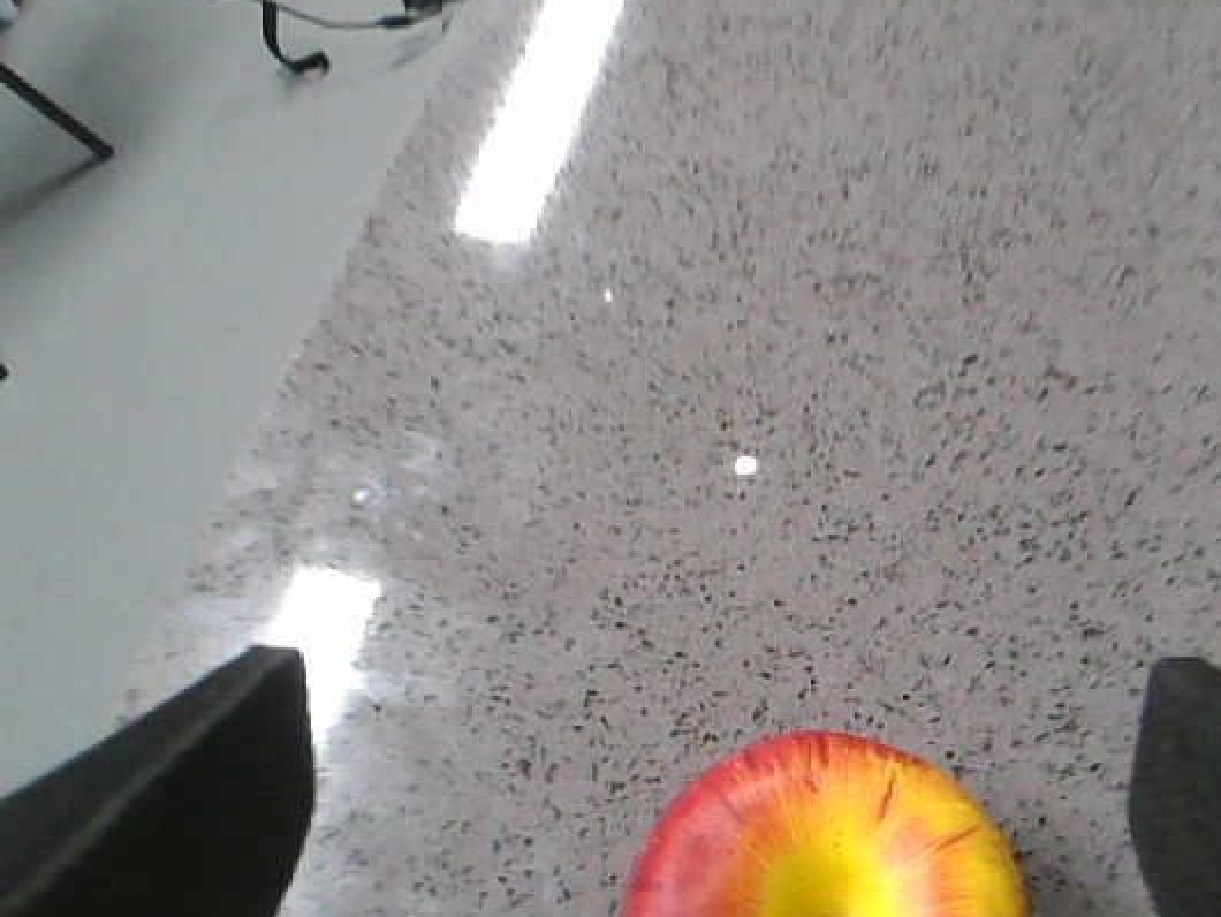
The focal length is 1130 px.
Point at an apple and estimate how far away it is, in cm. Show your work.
Location: (823, 902)
Edge pixels: (627, 884), (1024, 884)
Size in pixels = 1024 - 627 = 397 px
True size ≈ 6.5 cm
Depth = focal length * true size / size in pixels = 1130 * 6.5 / 397 = 18.5 cm
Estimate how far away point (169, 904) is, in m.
0.087
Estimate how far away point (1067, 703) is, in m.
0.261
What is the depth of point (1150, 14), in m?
0.374
